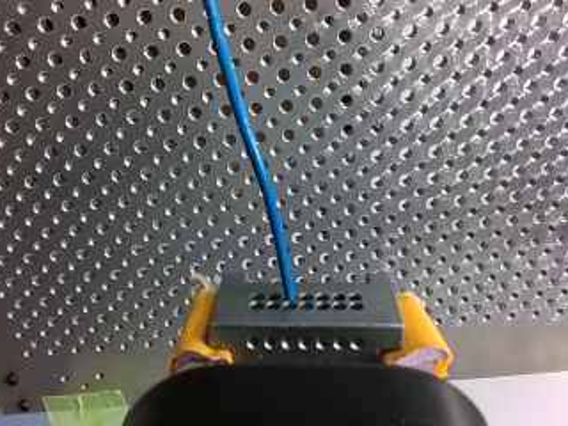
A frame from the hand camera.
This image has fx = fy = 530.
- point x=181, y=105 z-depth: 13.9 inches
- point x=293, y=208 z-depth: 15.3 inches
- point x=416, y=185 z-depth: 15.0 inches
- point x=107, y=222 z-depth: 15.4 inches
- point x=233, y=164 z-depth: 14.8 inches
